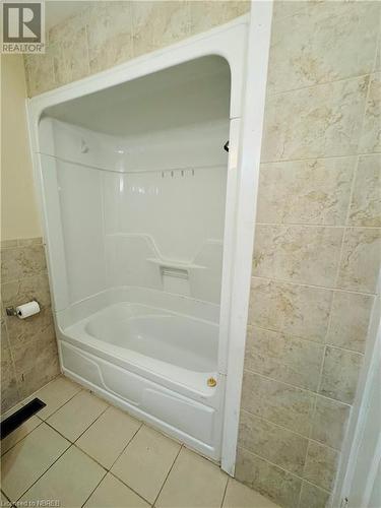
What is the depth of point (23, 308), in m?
1.271
